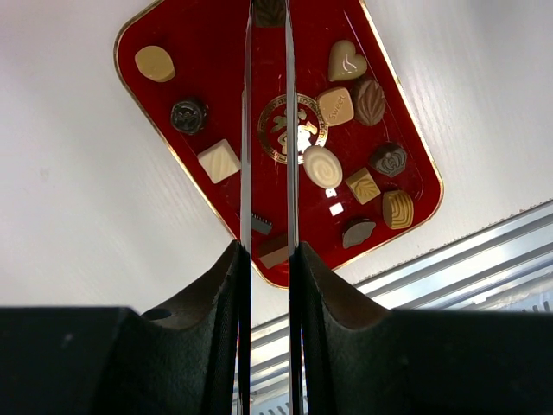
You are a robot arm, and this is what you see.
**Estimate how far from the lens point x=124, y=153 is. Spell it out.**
Two hundred seventy millimetres.

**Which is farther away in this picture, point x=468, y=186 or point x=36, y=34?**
Point x=468, y=186.

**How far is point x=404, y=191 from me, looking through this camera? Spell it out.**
Two hundred eighty-six millimetres.

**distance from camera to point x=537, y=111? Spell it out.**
Two hundred sixty-eight millimetres.

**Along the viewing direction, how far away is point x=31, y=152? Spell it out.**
Two hundred sixty-eight millimetres.

